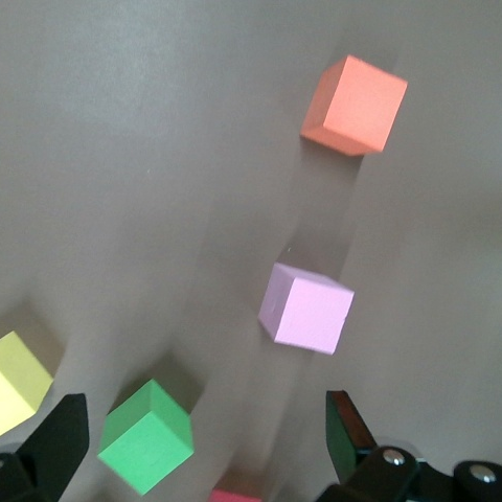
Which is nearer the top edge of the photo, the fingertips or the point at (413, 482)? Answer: the fingertips
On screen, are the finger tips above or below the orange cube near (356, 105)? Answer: below
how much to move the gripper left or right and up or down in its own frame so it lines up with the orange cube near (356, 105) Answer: right 116 mm and up 162 mm
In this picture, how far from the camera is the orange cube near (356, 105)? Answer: 339 mm
